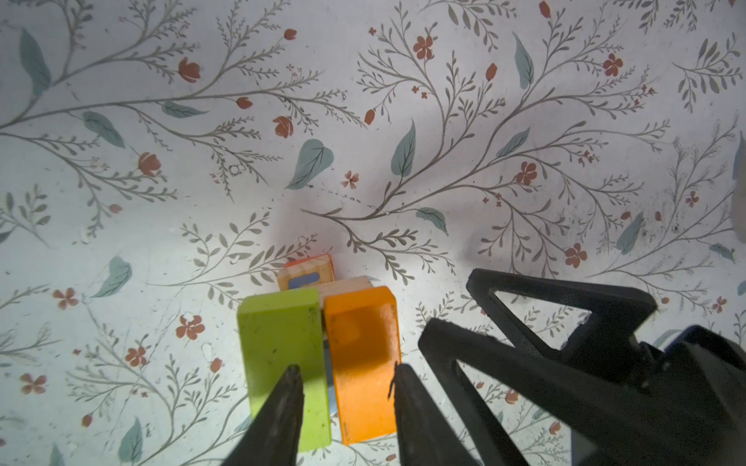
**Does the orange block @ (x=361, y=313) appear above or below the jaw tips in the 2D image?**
above

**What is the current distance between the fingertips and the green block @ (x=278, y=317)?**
33 mm

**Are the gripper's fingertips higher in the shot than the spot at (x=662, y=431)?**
yes

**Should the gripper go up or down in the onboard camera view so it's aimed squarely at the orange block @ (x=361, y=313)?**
up

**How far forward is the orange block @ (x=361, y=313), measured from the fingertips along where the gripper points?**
15 mm

